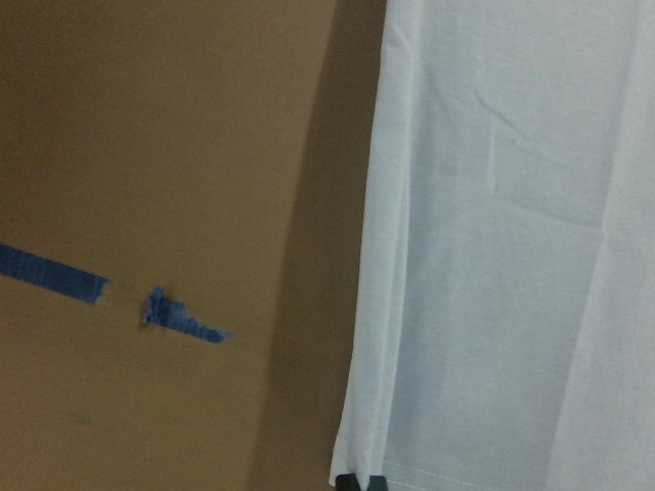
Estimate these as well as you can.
Q1. From where this photo was taken, how far away is point (532,325), in millimetres? Format: JSON
A1. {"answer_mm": 211}

Q2. Relative to the camera, is point (239,311) farther off than point (567,225)? Format: JSON
A2. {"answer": false}

Q3. Could you estimate how far point (326,274) is from the camera, in millimetres? Format: JSON
A3. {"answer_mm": 193}

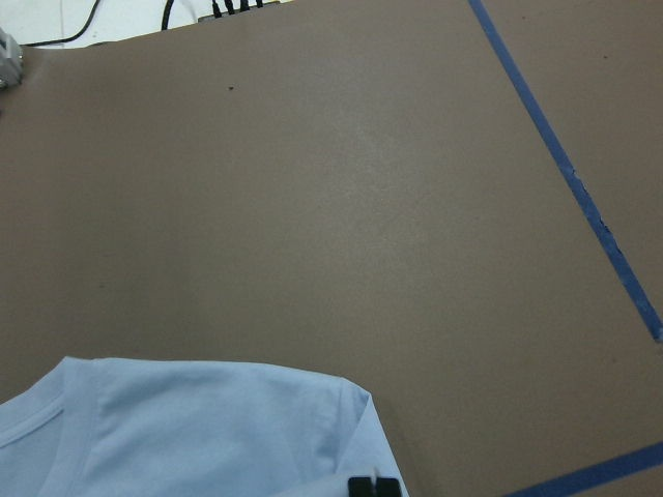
Q4. From where this photo was taken, how far away is point (338,399), in millimetres? Format: JSON
A4. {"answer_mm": 277}

Q5. Relative to the camera, is point (443,44) farther off than point (112,320)? Format: JSON
A5. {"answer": true}

Q6. Could you estimate how far point (496,467) is from the camera, in millimetres? Format: JSON
A6. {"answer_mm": 263}

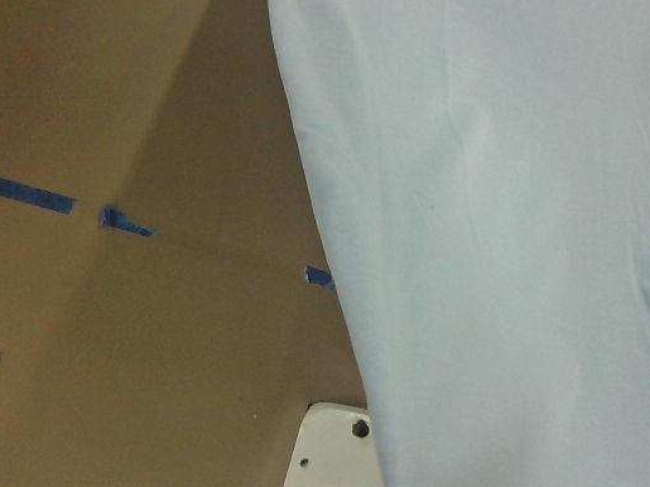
Q7. From where this photo was taken, how far away is point (101,83), in millimetres? Format: JSON
A7. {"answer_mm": 353}

Q8. Could you estimate how far point (539,184) is from the camera, in millimetres? Format: JSON
A8. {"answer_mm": 379}

